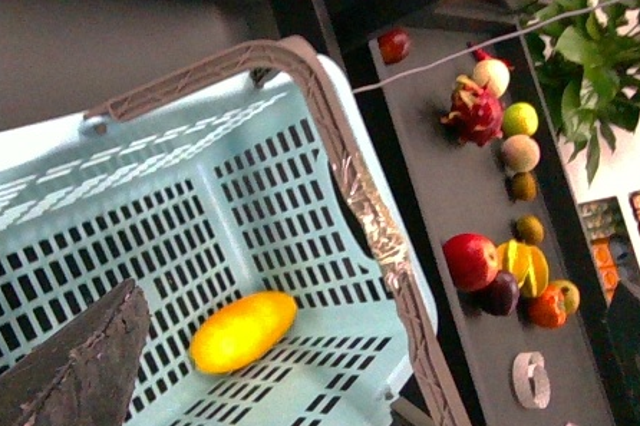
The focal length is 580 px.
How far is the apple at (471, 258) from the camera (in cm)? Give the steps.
Actual span ≈ 9.3 cm
Edge pixels: (466, 234), (479, 288)
Span in the image = √((479 − 466)² + (288 − 234)²) = 56 px
Depth = focal length × actual span ÷ span in the image = 580 × 9.3 ÷ 56 = 96.3 cm
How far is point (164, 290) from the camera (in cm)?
56.4
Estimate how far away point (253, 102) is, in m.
0.497
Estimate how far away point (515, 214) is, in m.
1.301
